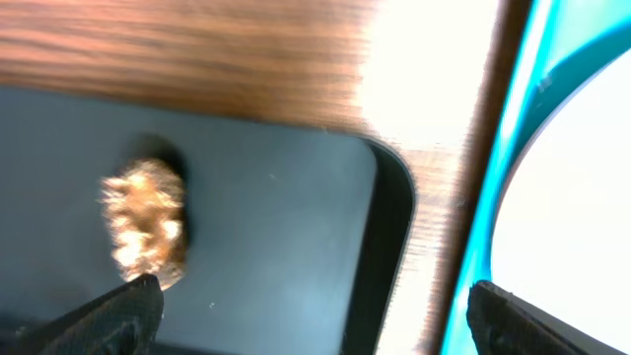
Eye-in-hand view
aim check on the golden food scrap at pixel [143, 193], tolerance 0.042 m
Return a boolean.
false
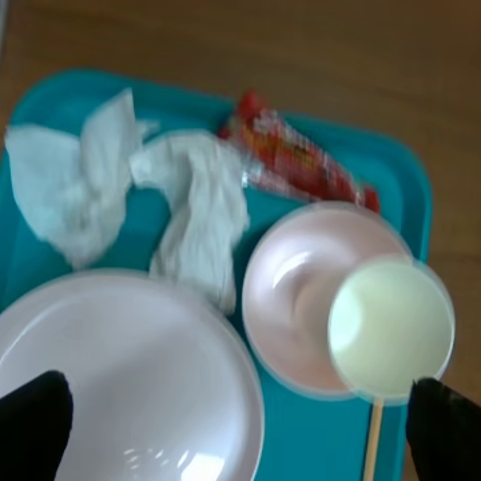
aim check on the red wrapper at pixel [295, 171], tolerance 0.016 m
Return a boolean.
false
